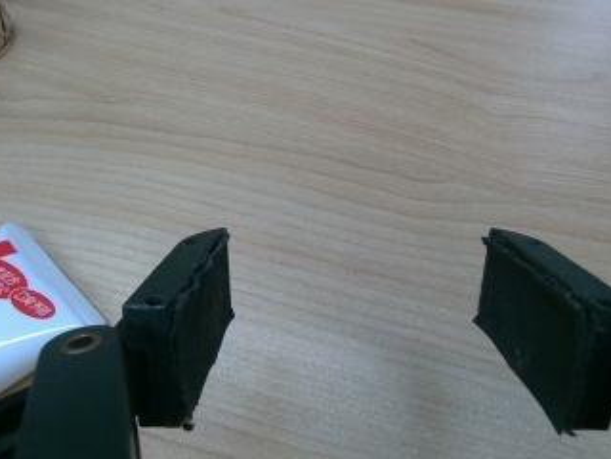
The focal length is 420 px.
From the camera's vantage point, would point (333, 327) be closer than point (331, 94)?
Yes

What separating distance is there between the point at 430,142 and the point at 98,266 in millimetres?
147

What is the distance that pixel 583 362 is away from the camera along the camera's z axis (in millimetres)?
65

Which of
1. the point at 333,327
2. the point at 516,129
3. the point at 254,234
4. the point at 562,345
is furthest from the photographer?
the point at 516,129

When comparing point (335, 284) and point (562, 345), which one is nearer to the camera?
point (562, 345)

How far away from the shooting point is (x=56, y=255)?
0.529ft

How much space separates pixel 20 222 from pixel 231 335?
0.10 m

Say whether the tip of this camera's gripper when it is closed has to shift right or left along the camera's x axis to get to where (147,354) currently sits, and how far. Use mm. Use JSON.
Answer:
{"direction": "left", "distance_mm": 38}

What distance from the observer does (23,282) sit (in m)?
0.14

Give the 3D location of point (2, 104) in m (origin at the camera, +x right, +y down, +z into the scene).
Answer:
(-0.151, -0.063, 0.212)

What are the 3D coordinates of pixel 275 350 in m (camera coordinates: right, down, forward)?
(-0.010, 0.040, 0.138)

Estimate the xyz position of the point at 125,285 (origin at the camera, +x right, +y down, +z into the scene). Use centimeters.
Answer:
(-6.6, 2.0, 15.3)

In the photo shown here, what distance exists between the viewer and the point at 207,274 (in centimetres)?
8.1

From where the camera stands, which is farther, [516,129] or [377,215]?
[516,129]

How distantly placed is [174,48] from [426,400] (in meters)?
0.21

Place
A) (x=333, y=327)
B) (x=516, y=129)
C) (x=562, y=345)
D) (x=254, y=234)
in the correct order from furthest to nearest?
(x=516, y=129) > (x=254, y=234) > (x=333, y=327) > (x=562, y=345)

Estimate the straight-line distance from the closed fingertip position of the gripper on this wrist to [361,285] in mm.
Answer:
40

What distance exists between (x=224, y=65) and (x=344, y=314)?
5.93 inches

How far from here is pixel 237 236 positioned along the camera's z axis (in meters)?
0.16

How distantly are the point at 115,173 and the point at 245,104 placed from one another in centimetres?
6.8

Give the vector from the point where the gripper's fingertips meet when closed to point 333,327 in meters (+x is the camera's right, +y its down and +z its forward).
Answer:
(-0.003, 0.027, 0.029)

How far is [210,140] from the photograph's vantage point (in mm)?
191

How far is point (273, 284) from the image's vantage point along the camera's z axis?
151mm

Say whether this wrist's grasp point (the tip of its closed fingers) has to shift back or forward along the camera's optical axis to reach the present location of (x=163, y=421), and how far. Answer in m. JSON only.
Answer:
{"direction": "back", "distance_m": 0.041}

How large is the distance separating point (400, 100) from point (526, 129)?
6.0cm

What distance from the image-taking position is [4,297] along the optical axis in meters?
0.13

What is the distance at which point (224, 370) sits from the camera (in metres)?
0.14
